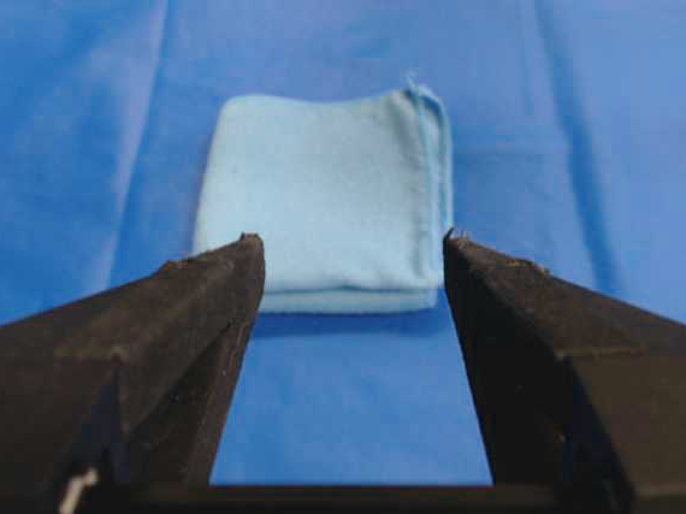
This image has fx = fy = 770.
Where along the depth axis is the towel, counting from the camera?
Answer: Its depth is about 45.5cm.
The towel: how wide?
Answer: That'd be about 15.2cm.
